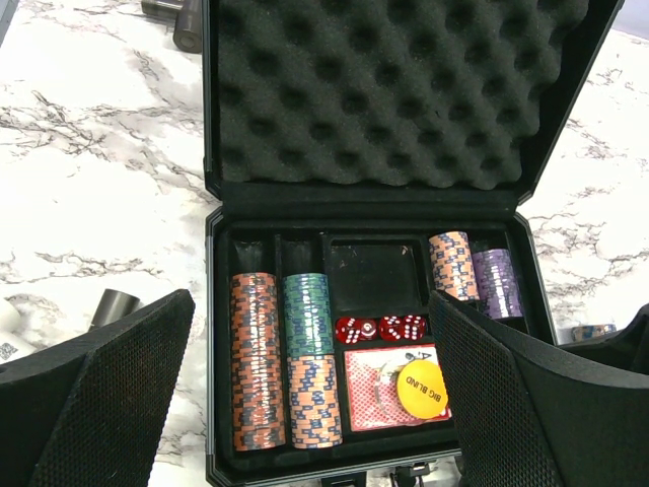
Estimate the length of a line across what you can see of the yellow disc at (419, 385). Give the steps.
Actual size ≈ 4.7 cm
Edge pixels: (413, 361), (429, 418)
Apparent size = √((429 - 413)² + (418 - 361)²) = 59 px
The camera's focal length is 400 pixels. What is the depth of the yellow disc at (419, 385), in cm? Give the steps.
Depth = focal length · actual size / apparent size = 400 · 4.7 / 59 = 31.9 cm
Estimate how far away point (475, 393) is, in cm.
10.4
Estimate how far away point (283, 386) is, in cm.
31.9
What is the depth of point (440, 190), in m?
0.391
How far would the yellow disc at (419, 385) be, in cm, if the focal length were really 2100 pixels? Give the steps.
Depth = focal length · actual size / apparent size = 2100 · 4.7 / 59 = 167.3 cm
